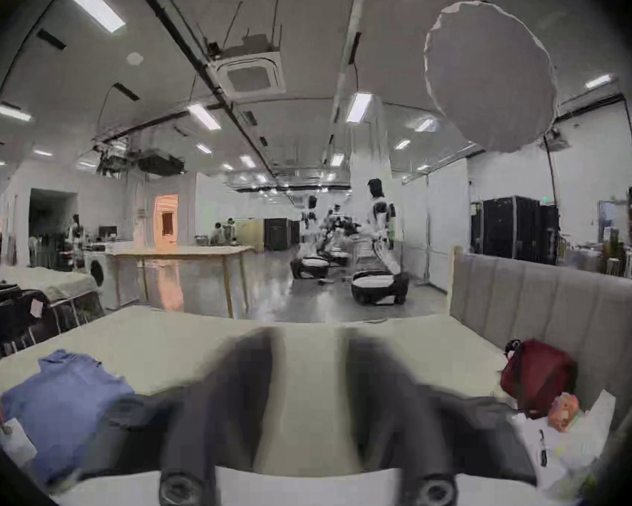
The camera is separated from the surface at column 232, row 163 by 7.96m.
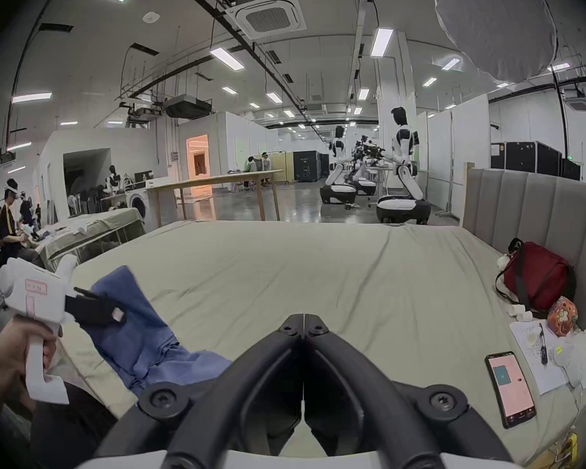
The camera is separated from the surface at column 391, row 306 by 0.43m.
